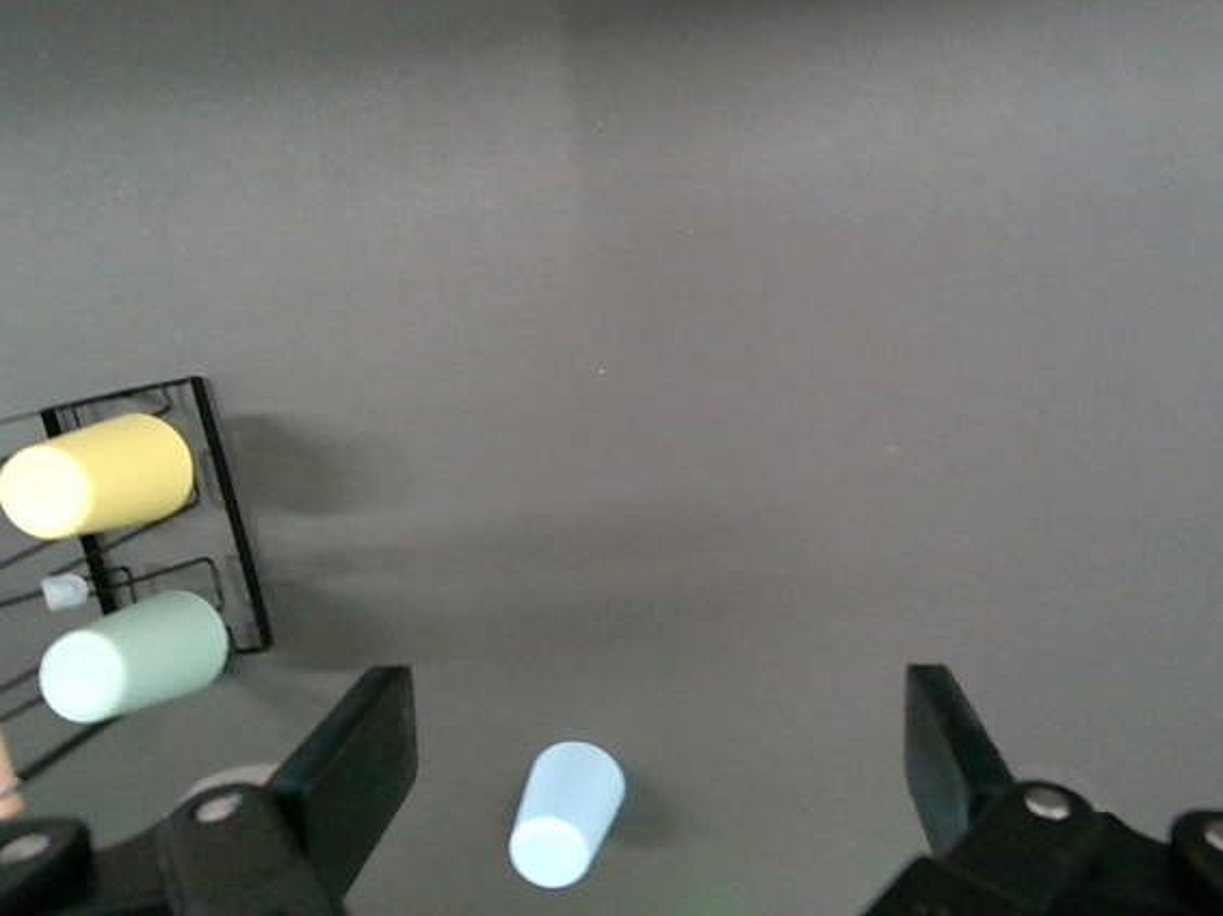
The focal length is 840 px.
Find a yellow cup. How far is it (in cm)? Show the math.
Position in the image: (113, 473)
Opposite edges: (84, 427), (106, 528)
Apparent size = √((106 − 84)² + (528 − 427)²) = 103 px
Physical size ≈ 6.7 cm
Depth = focal length × physical size ÷ apparent size = 840 × 6.7 ÷ 103 = 54.6 cm
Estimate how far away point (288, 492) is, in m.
0.653
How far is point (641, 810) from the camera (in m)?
0.674
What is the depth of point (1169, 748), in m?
0.625
